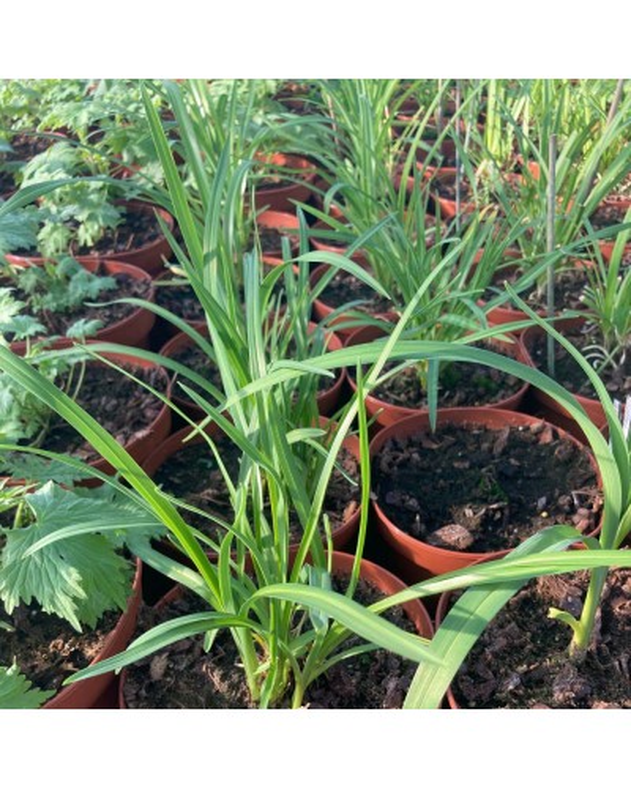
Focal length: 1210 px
the small stone in soil at (451, 538) distance to camera (mm) ... 586
the terracotta pot at (339, 571) distance to camera (mm) ... 566
the spot at pixel (481, 475) distance to camera (mm) ... 626
the spot at pixel (168, 472) distance to camera (mm) ... 640
the spot at pixel (134, 372) distance to camera (mm) ... 711
the spot at pixel (474, 432) distance to camera (mm) ... 656
estimated 3D distance, the terracotta pot at (339, 571) to the small stone in soil at (451, 538) (mm) ... 60
the spot at pixel (168, 472) / the spot at pixel (134, 372) distance (mm) ... 93
